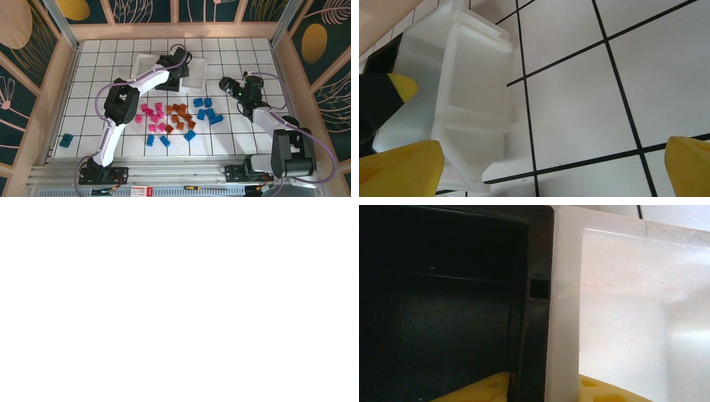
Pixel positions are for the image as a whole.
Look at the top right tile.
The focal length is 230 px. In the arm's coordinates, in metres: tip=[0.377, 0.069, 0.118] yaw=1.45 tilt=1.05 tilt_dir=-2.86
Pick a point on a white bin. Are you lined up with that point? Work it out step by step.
White bin: pixel (460, 99)
Going straight down, the gripper lands at: (634, 163)
Error right in the image ~ -0.116 m
Error up in the image ~ 0.054 m
Image right, in the arm's axes = (cos(yaw), sin(yaw)) = (cos(1.45), sin(1.45)) = (0.121, 0.993)
Image up, in the arm's axes = (-sin(yaw), cos(yaw)) = (-0.993, 0.121)
Move = error right * image right + error up * image up = -0.116 * (0.121, 0.993) + 0.054 * (-0.993, 0.121) = (-0.068, -0.109) m
New position = tip + move = (0.377, 0.069) + (-0.068, -0.109) = (0.309, -0.040) m
Distance to move = sqrt((-0.068)**2 + (-0.109)**2) = 0.128 m
Lined up (within 0.02 m)? 0.128 >= 0.02, so no
